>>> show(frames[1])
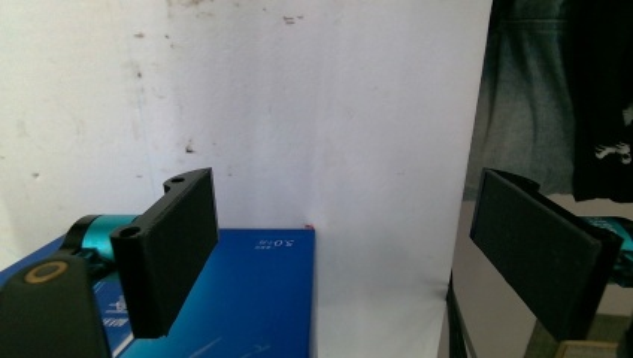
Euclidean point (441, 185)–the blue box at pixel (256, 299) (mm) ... 197
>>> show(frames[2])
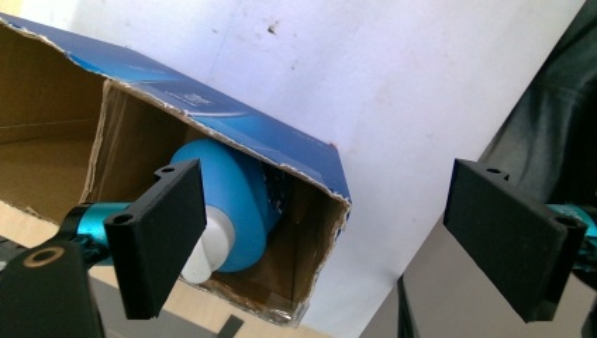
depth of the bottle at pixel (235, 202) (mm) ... 168
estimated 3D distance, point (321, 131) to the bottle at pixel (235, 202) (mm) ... 184
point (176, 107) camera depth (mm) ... 169
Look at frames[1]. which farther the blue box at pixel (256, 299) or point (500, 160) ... point (500, 160)
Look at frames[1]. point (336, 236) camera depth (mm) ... 329
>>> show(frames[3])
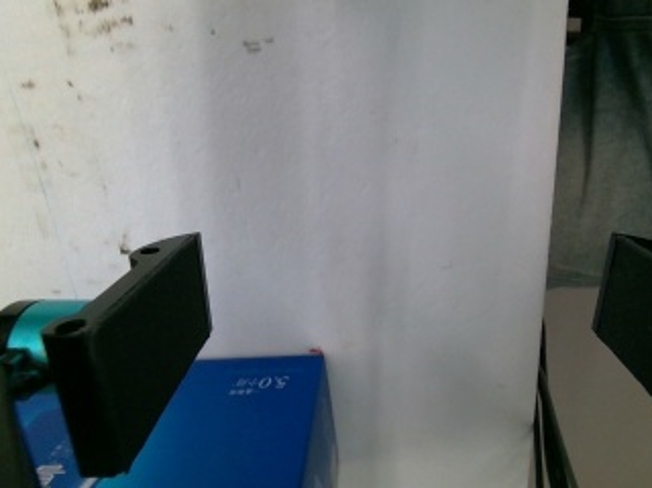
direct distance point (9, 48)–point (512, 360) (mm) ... 348
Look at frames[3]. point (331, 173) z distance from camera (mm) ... 256
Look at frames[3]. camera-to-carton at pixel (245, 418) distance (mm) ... 245
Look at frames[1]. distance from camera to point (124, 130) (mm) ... 296
